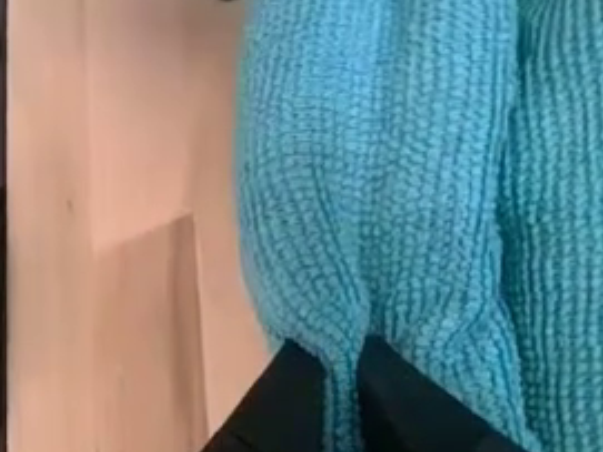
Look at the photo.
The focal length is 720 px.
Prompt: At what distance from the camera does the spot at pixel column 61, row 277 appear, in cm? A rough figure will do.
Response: 17 centimeters

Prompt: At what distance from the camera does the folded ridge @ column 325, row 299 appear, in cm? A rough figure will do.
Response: 10 centimeters

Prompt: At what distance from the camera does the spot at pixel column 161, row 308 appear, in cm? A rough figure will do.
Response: 15 centimeters

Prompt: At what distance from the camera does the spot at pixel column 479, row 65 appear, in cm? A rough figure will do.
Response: 11 centimeters

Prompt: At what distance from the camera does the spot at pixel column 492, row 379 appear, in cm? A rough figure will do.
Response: 10 centimeters

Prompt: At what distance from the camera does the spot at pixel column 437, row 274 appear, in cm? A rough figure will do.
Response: 10 centimeters

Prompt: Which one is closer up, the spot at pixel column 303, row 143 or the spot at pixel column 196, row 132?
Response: the spot at pixel column 303, row 143

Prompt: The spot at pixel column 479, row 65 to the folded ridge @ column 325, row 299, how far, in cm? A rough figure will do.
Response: 4 centimeters

